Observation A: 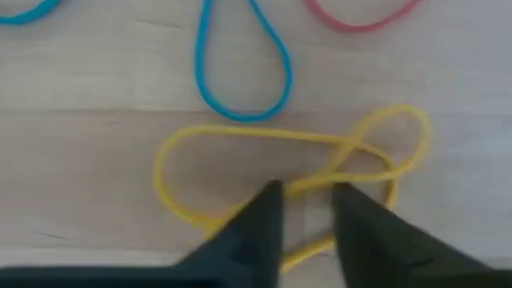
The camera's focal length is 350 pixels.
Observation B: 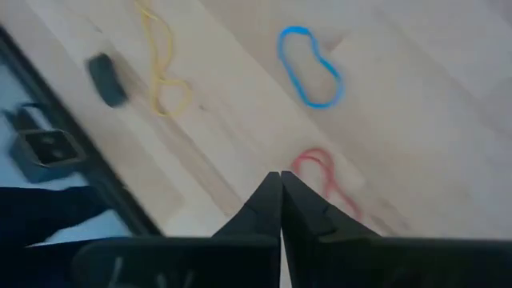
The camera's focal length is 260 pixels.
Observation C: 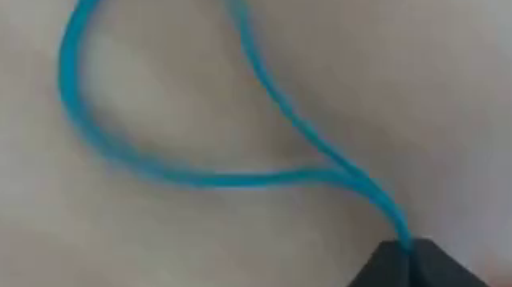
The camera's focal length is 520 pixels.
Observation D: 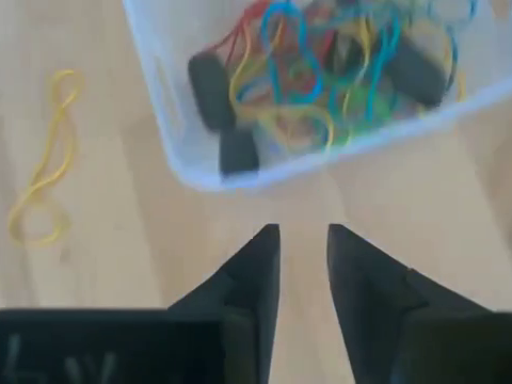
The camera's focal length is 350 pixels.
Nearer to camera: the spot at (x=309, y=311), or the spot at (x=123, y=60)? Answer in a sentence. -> The spot at (x=309, y=311) is in front.
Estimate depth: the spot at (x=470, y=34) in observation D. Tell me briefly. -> Depth: 241 millimeters.
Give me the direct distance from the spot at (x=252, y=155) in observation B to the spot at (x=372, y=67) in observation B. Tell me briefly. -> Roughly 120 millimeters in a straight line.
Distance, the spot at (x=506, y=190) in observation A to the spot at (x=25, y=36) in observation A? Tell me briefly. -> 137 millimeters or so.
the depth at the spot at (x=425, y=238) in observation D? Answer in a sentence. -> I'd estimate 226 millimeters.
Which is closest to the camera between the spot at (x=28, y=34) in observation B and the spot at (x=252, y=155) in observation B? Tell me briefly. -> The spot at (x=252, y=155) in observation B.
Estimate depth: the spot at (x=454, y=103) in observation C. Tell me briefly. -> 96 millimeters from the camera.
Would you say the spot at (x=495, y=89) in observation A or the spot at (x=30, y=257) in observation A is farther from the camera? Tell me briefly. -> the spot at (x=30, y=257) in observation A
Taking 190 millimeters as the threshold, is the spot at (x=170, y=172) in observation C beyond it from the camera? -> no
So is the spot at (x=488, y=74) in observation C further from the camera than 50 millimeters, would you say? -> yes
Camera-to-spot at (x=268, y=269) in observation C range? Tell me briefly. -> Close to 111 millimeters.
